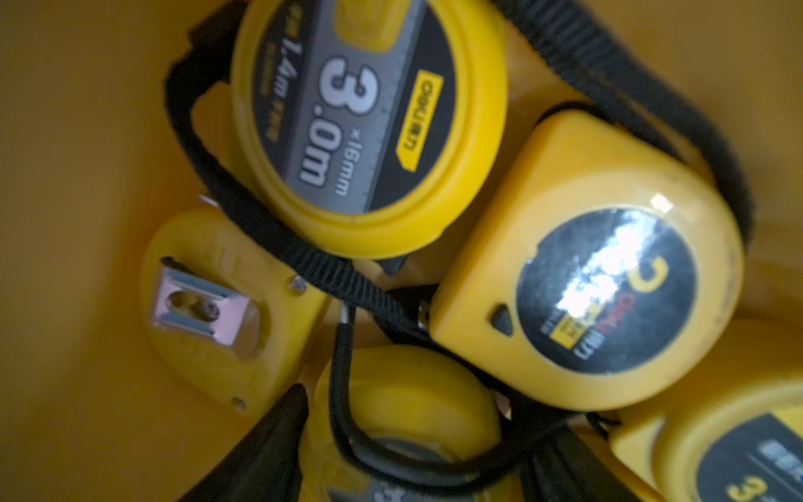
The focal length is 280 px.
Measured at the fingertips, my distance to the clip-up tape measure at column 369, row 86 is 0.089 m.
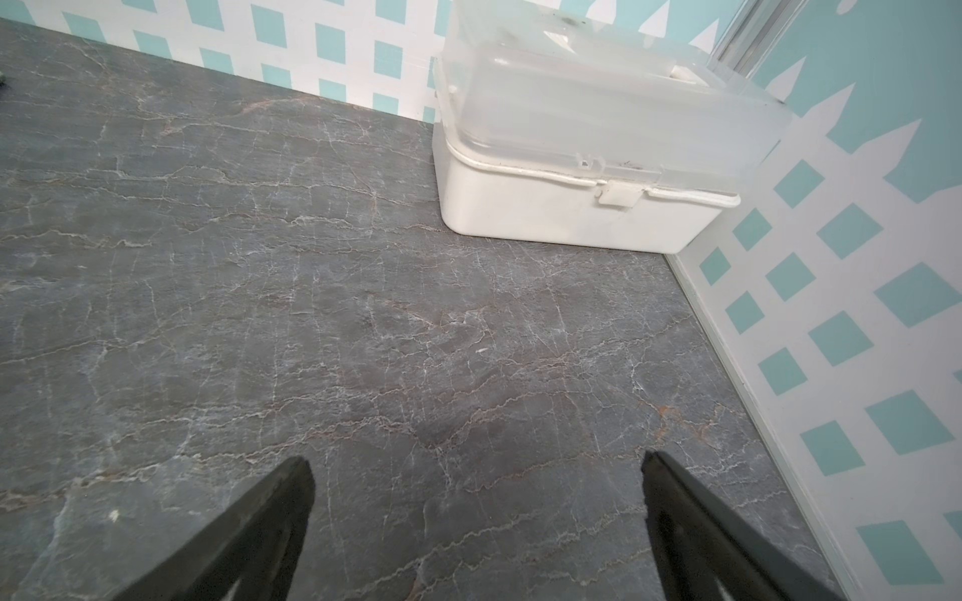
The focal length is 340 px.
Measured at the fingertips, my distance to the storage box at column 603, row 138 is 0.227 m.
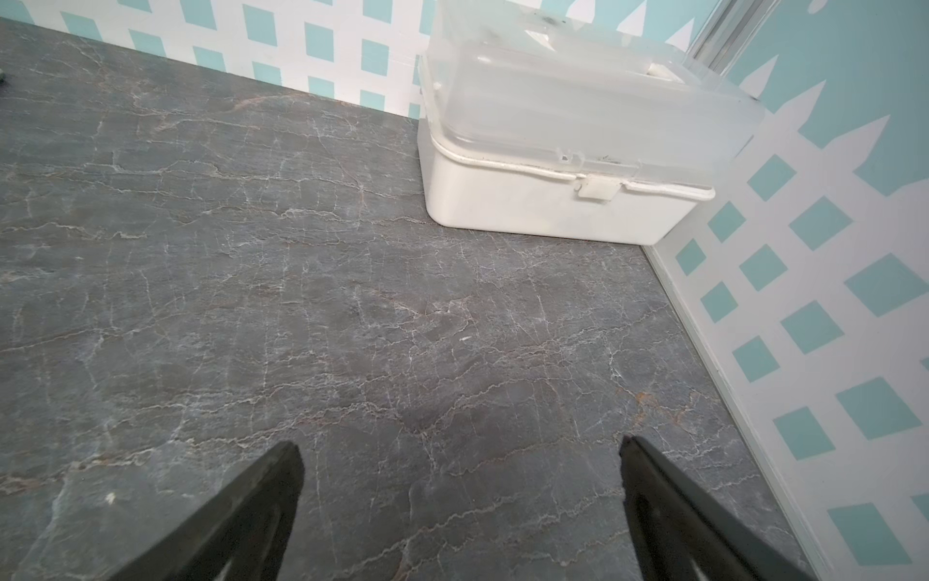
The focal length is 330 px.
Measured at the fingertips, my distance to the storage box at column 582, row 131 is 0.226 m.
